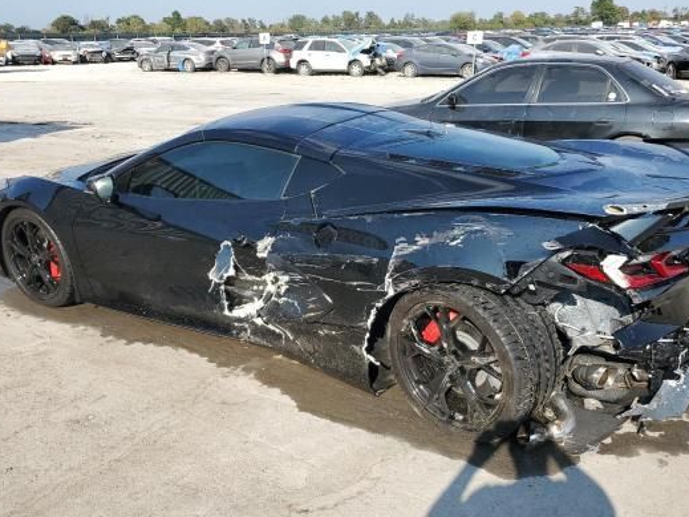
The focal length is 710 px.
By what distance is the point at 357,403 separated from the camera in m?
3.68

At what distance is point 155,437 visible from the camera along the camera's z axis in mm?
3410

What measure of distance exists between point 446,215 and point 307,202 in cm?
78

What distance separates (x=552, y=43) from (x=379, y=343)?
63.8 ft

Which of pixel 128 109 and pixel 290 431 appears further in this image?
pixel 128 109

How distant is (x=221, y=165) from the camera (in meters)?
4.02

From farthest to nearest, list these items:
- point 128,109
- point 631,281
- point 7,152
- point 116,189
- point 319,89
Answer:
1. point 319,89
2. point 128,109
3. point 7,152
4. point 116,189
5. point 631,281

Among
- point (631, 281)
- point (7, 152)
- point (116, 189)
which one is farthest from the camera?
point (7, 152)

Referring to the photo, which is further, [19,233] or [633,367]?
[19,233]

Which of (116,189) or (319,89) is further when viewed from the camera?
(319,89)

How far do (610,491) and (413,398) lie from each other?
0.96m

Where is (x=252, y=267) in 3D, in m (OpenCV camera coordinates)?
(-0.48, 0.05, 3.74)

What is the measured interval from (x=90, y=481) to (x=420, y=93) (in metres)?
18.0

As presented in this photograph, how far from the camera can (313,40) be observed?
28290 millimetres

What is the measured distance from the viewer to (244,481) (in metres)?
3.05

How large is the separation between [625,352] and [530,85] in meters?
5.57

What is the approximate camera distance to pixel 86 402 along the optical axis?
3.76 m

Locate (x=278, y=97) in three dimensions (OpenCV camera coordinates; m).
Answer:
(-1.80, -4.36, 19.44)

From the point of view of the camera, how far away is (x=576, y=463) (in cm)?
308

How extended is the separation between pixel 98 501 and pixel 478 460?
161cm

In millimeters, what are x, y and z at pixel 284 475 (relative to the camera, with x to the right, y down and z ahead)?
(-257, 935, 3086)

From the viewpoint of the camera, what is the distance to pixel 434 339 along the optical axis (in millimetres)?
3314

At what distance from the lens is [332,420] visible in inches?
139
